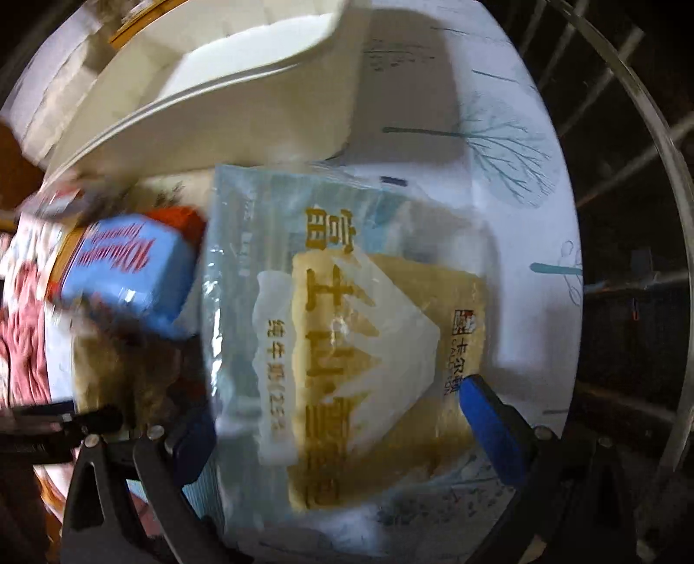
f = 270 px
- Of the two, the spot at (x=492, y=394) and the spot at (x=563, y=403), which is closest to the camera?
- the spot at (x=492, y=394)
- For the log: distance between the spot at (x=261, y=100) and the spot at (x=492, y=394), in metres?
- 0.163 m
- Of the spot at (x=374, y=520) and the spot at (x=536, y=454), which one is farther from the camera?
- the spot at (x=374, y=520)
